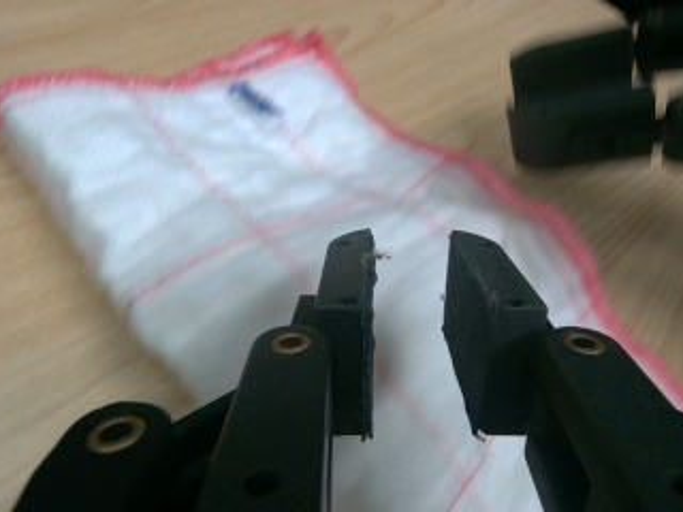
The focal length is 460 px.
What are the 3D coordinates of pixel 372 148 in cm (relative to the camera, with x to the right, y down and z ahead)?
(1.4, -4.7, 20.1)

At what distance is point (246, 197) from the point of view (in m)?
0.163

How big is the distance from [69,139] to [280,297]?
3.42 inches

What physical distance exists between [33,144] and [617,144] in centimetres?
17.9

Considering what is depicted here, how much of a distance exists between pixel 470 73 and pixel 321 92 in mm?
92

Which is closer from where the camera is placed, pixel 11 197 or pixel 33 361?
pixel 33 361

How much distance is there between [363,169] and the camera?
0.632 feet

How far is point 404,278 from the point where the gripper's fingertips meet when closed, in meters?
0.045

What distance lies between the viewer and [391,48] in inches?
9.66

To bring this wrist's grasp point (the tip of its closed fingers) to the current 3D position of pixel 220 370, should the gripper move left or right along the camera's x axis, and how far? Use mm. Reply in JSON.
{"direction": "left", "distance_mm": 46}

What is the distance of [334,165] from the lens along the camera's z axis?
19.1 cm

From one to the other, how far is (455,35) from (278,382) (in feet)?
0.861

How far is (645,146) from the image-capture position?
128mm

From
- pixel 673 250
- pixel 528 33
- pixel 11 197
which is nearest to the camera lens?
pixel 11 197

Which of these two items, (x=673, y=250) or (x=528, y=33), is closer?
(x=673, y=250)

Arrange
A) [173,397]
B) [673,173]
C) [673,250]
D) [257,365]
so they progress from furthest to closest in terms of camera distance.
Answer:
1. [673,173]
2. [673,250]
3. [173,397]
4. [257,365]

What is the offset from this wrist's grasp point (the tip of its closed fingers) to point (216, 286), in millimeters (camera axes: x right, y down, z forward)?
(-51, 1, 21)

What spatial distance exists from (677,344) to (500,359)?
150 millimetres

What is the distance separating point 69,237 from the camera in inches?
5.89

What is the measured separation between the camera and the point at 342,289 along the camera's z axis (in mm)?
80

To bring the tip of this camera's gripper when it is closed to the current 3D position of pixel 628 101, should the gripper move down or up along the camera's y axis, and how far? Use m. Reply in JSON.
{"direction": "up", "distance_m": 0.050}

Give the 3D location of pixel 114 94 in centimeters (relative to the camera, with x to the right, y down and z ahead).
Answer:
(-8.0, -5.7, 16.8)

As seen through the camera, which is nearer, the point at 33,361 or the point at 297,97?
the point at 33,361

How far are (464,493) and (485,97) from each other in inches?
7.59

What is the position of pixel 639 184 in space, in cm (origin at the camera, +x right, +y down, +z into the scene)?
(15.3, -3.7, 22.8)

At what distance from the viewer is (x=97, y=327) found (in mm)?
138

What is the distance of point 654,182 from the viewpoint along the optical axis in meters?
0.232
